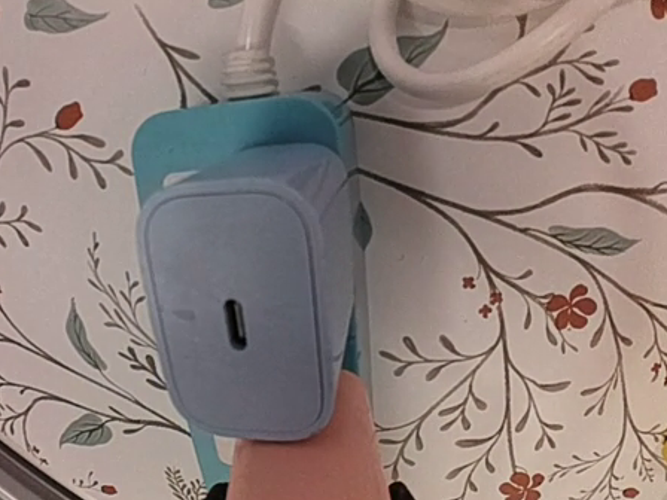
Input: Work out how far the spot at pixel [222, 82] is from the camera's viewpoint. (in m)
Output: About 0.131 metres.
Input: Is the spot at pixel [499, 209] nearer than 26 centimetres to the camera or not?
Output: Yes.
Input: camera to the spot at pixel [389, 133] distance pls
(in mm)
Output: About 132 millimetres.
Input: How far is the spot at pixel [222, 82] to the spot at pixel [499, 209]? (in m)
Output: About 0.083 metres.
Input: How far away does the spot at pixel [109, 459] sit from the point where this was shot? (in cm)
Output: About 18.3 centimetres.
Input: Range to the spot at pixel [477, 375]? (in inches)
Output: About 6.0 inches.
